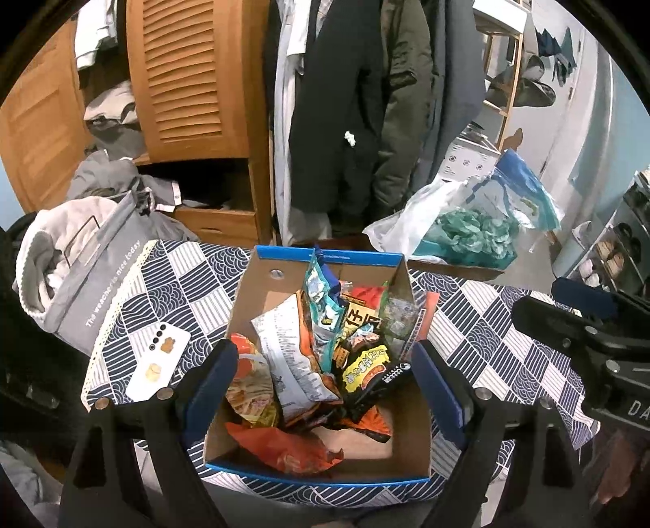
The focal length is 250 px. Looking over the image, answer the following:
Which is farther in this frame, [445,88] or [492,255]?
[492,255]

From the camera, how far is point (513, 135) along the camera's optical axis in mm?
1094

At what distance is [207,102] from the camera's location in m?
0.484

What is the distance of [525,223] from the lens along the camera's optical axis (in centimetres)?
44.0

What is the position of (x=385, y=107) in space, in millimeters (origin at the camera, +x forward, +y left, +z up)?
(454, -138, 370)

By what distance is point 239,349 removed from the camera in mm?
245

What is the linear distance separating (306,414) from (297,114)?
56.0 cm

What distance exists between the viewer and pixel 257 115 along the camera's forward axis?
564mm

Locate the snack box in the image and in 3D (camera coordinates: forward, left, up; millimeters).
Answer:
[260,280], at (386, 100, -11)

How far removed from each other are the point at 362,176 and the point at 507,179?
357 millimetres

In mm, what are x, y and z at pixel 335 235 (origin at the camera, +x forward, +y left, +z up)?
(913, -45, 140)

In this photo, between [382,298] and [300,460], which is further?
[382,298]

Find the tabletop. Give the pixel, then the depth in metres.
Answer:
(488, 325), 0.410 metres

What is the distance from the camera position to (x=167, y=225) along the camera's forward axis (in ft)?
2.468

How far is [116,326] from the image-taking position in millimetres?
343

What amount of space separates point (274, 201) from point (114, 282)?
577mm

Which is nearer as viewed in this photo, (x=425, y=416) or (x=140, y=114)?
(x=425, y=416)

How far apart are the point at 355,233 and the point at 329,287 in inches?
25.82

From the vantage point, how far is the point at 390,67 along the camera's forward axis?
38.4cm
